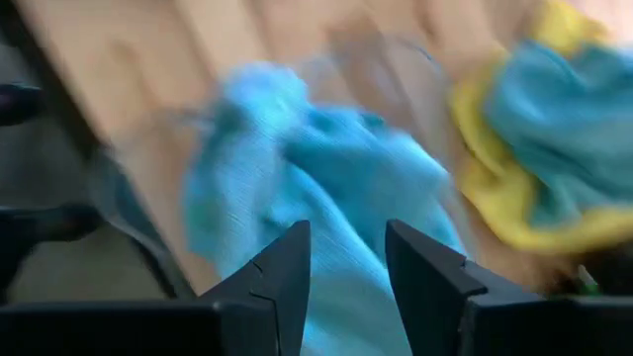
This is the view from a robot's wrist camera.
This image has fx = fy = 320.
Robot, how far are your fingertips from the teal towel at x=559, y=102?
0.198 meters.

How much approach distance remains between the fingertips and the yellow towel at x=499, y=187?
0.147 meters.

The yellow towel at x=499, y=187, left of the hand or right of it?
Right.

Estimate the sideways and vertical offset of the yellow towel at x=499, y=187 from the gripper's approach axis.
Right: 0.134 meters and down: 0.042 meters.

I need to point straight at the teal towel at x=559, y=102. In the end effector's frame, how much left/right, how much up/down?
Right: 0.150 meters and up: 0.029 meters.

